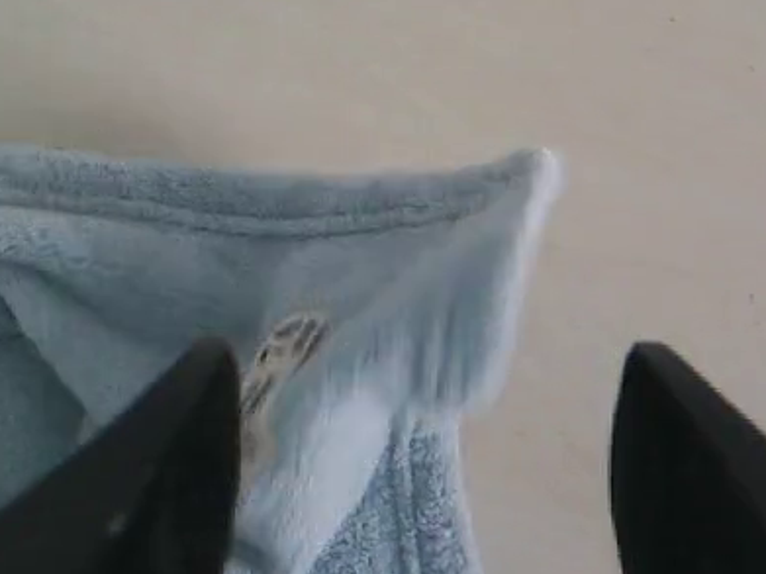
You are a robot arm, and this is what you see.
(1) Is the light-blue fluffy towel @ [8, 290] left or right of the gripper, and by how much, in cm? Answer in a sentence.
Solution: Measured sideways from the fingers, the position of the light-blue fluffy towel @ [8, 290] is 12.4 cm left.
(2) Along the line the hand is pointing, how far ahead of the fingertips does the light-blue fluffy towel @ [8, 290] lie, in cm? Answer in a sentence.
Solution: Along where the gripper points, the separation between its tips and the light-blue fluffy towel @ [8, 290] is 15.2 cm.
